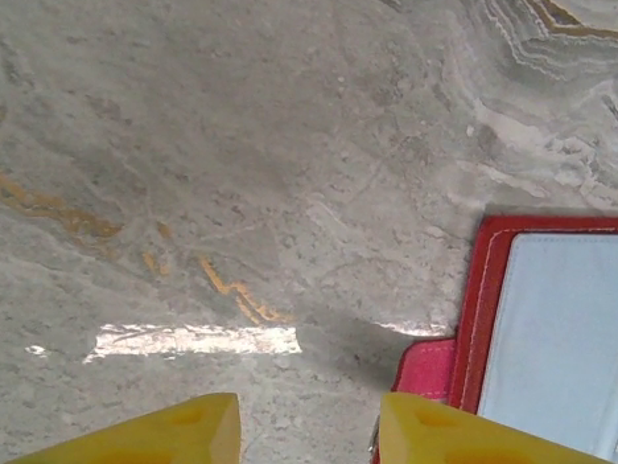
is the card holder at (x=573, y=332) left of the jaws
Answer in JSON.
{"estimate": false}

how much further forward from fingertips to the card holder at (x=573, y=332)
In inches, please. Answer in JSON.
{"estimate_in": 2.7}

